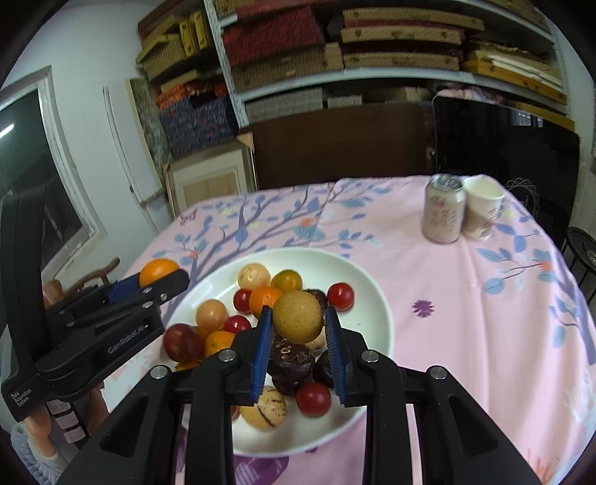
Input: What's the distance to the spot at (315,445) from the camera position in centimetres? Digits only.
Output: 12.3
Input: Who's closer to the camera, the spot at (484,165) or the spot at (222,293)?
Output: spot at (222,293)
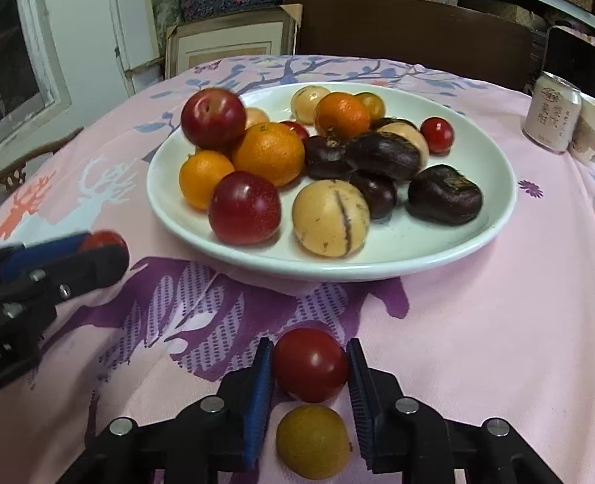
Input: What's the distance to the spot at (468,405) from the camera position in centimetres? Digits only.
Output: 10.5
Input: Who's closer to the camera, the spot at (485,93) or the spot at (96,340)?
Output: spot at (96,340)
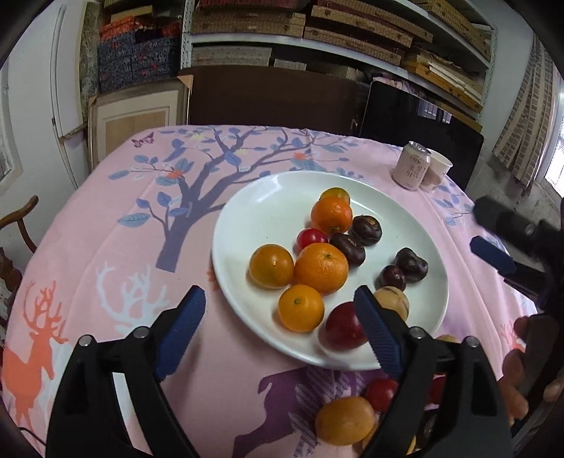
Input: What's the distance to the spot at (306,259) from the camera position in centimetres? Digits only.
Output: 17.3
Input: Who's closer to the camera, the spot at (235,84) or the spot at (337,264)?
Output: spot at (337,264)
